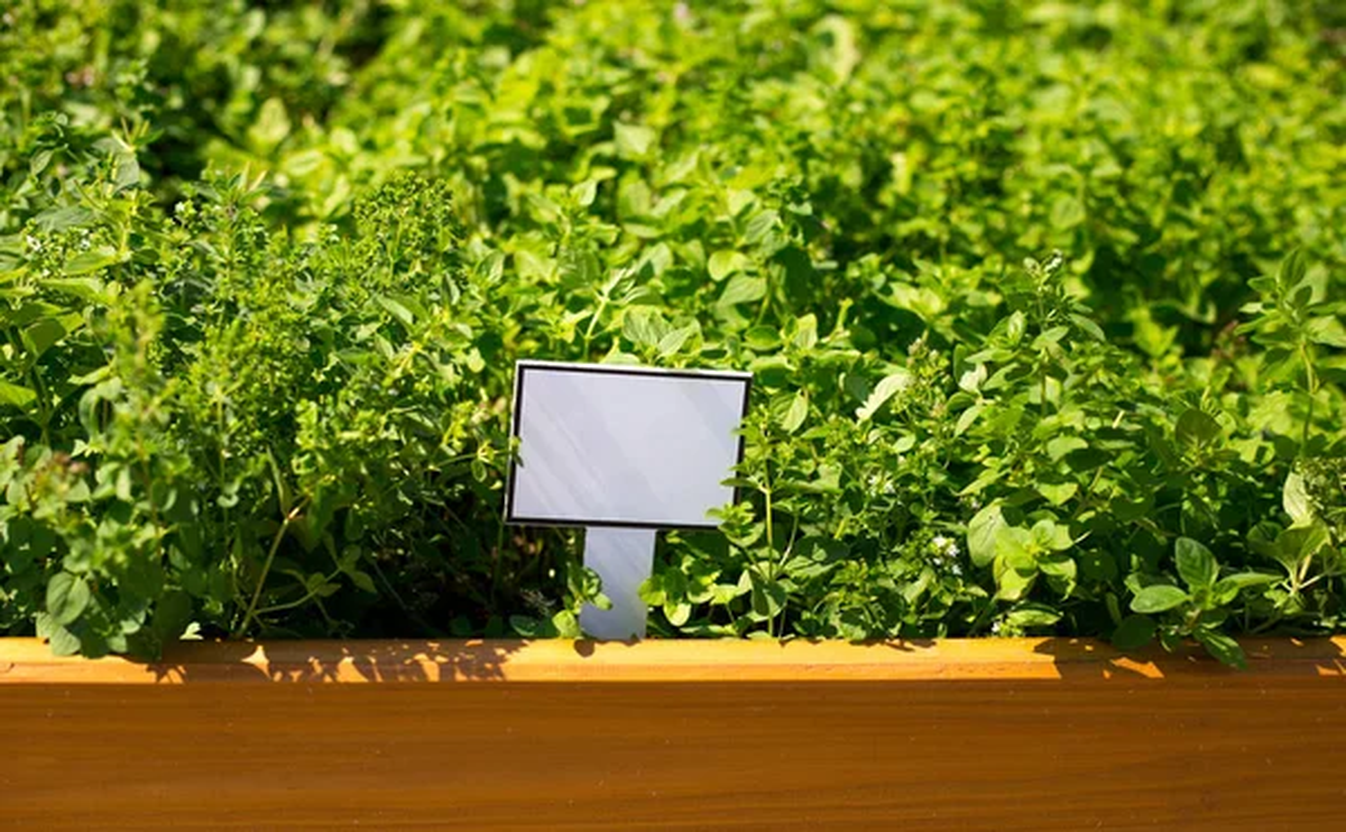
the rectangular white card at <624, 445> depth ... 1048 millimeters.
the sign stake at <618, 581> camera depth ... 1059 millimeters.
pixel <391, 256> depth value ... 1061 millimeters.
pixel <1104, 467> depth from viewpoint ... 1053 millimeters.
pixel <144, 467> depth ... 941 millimeters.
point-to-point distance the rectangular white card at <624, 445>–the sign stake at <618, 581> ... 62 millimeters.
